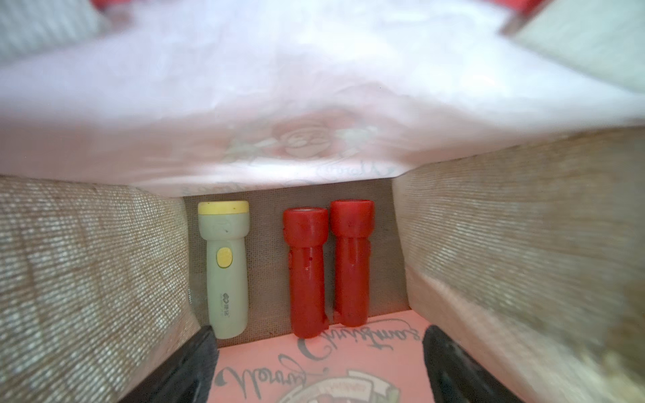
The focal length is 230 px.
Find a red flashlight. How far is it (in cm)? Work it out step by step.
Position in the image: (305, 221)
Opposite edges: (305, 207), (311, 337)
Span in the image = √((311 - 305)² + (337 - 207)²) = 130 px
True span ≈ 12.3 cm
Distance from the camera = focal length · true span / span in the image = 230 · 12.3 / 130 = 21.8 cm
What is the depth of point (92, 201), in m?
0.112
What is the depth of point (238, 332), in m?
0.218
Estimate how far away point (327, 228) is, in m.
0.221
